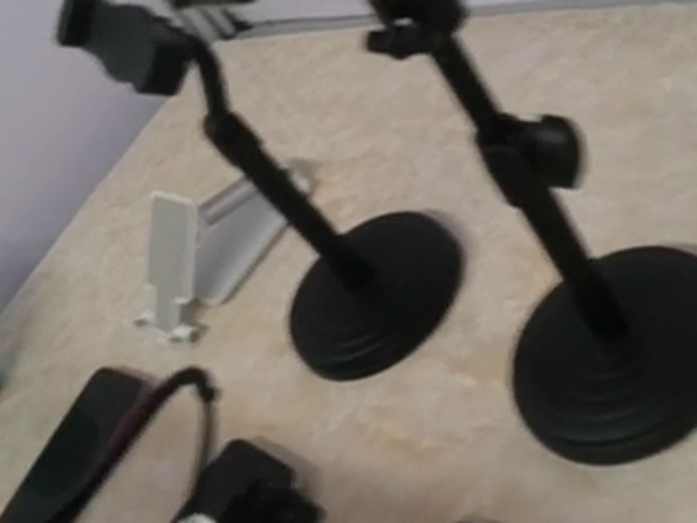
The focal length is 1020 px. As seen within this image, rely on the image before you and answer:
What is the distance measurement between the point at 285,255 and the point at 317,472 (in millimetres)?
188

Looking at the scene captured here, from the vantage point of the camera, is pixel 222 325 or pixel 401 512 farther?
pixel 222 325

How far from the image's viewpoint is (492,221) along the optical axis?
0.573 metres

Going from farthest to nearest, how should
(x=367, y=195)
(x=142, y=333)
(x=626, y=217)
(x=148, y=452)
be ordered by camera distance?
1. (x=142, y=333)
2. (x=367, y=195)
3. (x=148, y=452)
4. (x=626, y=217)

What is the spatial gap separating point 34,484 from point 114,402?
0.079 meters

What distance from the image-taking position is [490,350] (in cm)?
51.0

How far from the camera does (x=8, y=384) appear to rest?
0.786 metres

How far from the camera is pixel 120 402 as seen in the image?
656 millimetres

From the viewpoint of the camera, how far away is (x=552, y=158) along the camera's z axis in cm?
34.5

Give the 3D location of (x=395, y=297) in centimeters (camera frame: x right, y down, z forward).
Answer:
(2.6, 2.0, 55.4)

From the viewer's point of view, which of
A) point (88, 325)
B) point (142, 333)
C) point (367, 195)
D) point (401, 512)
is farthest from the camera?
point (88, 325)

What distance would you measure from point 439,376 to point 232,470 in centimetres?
12.7

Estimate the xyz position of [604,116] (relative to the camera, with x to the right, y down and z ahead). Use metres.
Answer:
(0.148, -0.085, 0.576)

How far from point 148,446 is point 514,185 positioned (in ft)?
1.138

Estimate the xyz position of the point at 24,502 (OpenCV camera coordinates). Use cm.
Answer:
(-21.5, 15.9, 64.9)

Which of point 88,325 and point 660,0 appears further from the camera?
point 88,325

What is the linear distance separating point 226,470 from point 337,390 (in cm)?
7.6

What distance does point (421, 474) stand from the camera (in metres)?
0.483

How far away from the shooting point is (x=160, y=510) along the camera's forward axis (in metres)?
0.579

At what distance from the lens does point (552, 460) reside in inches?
17.46

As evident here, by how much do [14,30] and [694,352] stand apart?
2.342 feet

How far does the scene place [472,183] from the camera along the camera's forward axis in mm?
606

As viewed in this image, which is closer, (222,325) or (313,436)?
(313,436)
